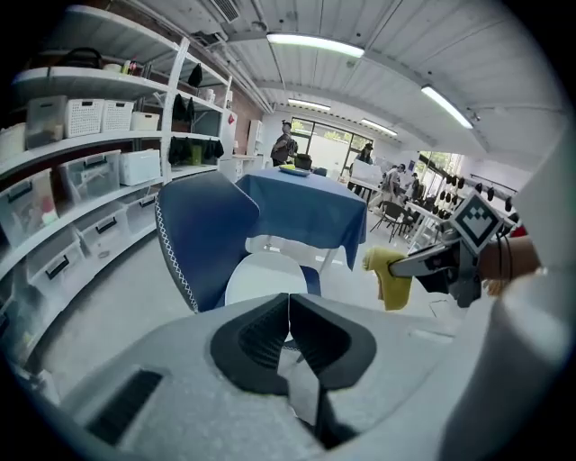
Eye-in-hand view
Out of the point at (232, 161) and the point at (294, 300), the one further from the camera is the point at (232, 161).
A string stretched from the point at (294, 300) to the point at (232, 161) would measure 278.4 centimeters.
The distance between the lens and the point at (295, 186) is 59.3 centimeters.
Measured from the camera, the point at (184, 222) is 24.9 centimeters away.
Of the point at (405, 262) and the point at (297, 191), the one farther from the camera is the point at (297, 191).
